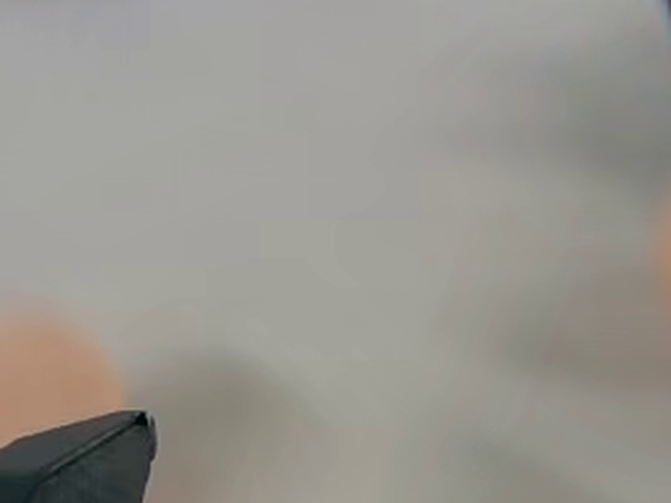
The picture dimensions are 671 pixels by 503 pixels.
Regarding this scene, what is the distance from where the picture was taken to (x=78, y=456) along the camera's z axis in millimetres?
84

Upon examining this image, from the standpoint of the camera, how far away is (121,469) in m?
0.094

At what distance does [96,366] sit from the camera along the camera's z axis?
0.167 m

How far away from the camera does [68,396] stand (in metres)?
0.161
